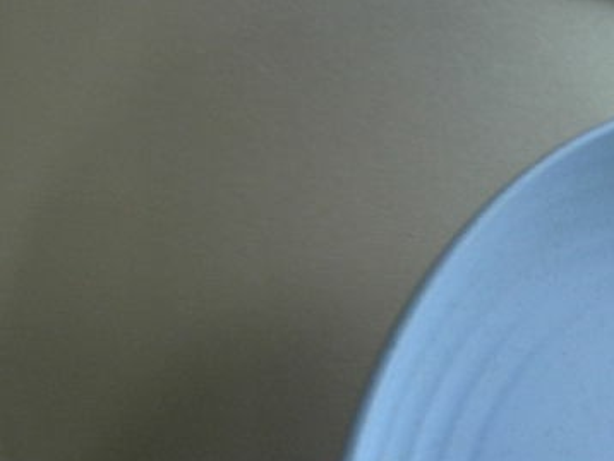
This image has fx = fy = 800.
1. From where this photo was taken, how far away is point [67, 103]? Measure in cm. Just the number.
20.2
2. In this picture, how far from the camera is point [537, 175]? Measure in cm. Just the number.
17.5
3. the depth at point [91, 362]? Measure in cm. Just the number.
20.5
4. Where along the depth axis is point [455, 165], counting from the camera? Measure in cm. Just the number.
26.0
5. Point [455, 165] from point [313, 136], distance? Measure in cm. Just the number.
5.2
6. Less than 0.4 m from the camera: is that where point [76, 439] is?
Yes
